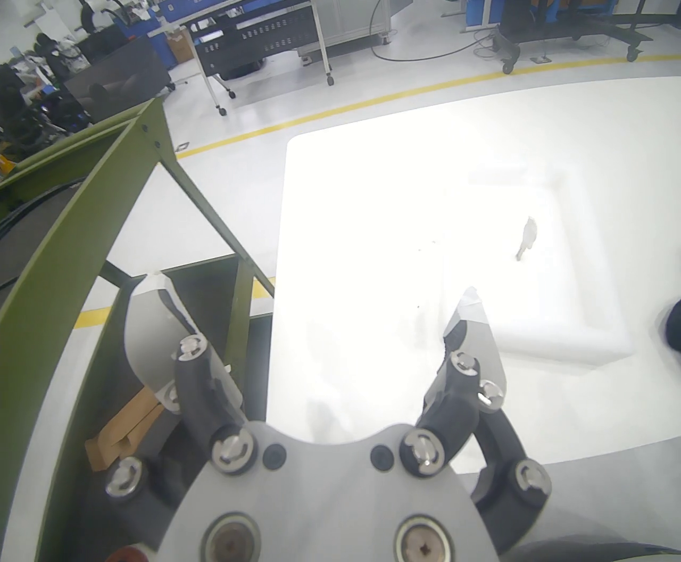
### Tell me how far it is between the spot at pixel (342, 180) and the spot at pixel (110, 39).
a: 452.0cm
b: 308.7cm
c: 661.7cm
a

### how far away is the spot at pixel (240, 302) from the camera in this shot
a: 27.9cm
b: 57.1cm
b

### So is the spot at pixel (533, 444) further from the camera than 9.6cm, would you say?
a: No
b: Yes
b

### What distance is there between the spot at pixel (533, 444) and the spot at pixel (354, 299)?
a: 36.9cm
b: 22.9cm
b

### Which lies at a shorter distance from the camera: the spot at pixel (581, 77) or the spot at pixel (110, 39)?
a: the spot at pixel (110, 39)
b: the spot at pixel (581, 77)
b

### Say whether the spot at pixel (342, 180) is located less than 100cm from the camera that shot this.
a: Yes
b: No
a

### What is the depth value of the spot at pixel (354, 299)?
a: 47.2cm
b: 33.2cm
b

